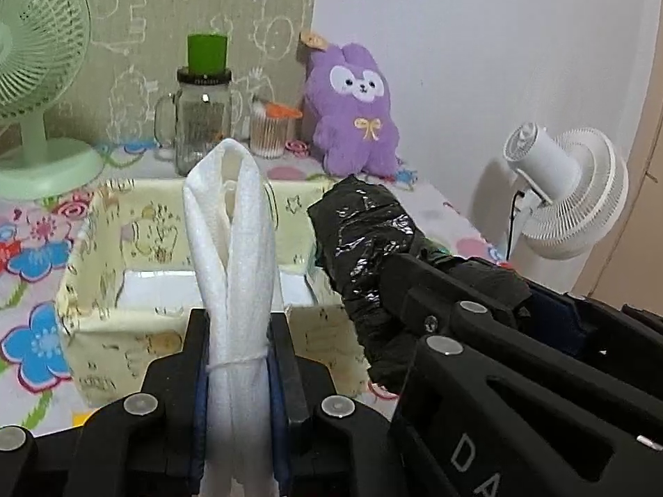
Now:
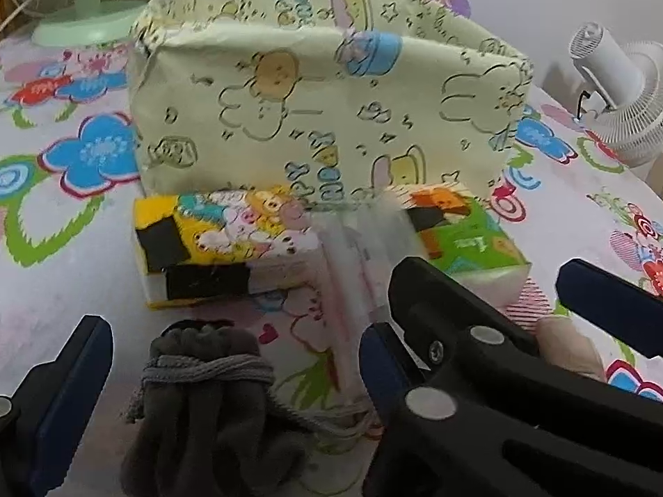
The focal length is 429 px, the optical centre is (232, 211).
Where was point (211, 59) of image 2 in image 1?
[115, 336]
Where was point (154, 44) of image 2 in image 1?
[71, 327]
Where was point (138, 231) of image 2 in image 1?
hidden
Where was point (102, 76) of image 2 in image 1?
[48, 245]
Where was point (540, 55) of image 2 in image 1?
[477, 156]
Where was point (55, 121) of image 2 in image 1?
[9, 304]
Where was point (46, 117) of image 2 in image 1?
[1, 297]
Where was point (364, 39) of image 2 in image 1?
hidden
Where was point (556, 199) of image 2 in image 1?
hidden
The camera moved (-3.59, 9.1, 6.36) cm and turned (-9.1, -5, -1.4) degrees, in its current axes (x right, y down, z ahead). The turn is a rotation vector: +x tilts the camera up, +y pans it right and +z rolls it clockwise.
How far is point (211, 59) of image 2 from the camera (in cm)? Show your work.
Match in image 1: (115, 336)
Lens distortion: too large to triangulate
Estimated depth ≈ 16.5 cm
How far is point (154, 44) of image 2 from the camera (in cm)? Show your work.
Match in image 1: (71, 327)
Lens distortion: too large to triangulate
Estimated depth ≈ 15.8 cm
